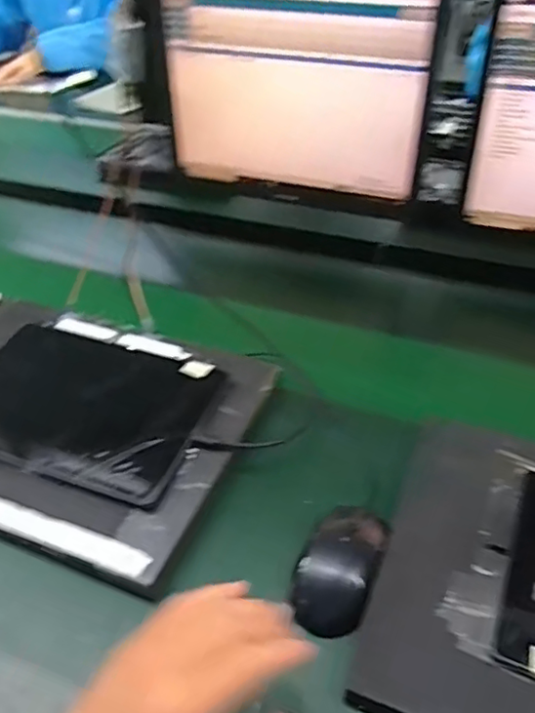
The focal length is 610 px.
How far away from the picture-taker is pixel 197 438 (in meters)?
0.555

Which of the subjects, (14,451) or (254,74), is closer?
(14,451)

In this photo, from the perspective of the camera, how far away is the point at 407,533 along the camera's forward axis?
1.566 ft

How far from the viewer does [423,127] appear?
742 mm

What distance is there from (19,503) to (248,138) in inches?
22.25

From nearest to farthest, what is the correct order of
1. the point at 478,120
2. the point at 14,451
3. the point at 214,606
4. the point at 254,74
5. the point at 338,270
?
the point at 214,606 → the point at 14,451 → the point at 478,120 → the point at 254,74 → the point at 338,270

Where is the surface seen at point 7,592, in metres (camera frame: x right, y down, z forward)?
(-0.210, 0.191, 0.492)

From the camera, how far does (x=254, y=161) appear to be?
860 mm

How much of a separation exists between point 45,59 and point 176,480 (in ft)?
4.602

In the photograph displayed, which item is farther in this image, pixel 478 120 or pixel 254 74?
pixel 254 74

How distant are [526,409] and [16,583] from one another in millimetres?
582

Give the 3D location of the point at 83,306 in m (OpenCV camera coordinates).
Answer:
(-0.231, -0.062, 0.773)

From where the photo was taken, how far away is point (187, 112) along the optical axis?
2.756 feet

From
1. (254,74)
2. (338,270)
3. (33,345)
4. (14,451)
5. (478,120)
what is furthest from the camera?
(338,270)

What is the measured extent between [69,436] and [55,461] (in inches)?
1.08

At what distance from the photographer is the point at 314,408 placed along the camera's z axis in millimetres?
625

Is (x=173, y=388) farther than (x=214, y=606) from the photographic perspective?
Yes

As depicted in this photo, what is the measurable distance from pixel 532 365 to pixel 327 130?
1.297 feet

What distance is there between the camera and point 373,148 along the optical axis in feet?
2.581

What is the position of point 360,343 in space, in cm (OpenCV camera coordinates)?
(12.5, -1.7, 82.1)

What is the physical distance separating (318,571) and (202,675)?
17.8 cm

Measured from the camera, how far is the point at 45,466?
535 millimetres

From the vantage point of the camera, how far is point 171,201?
1011 millimetres
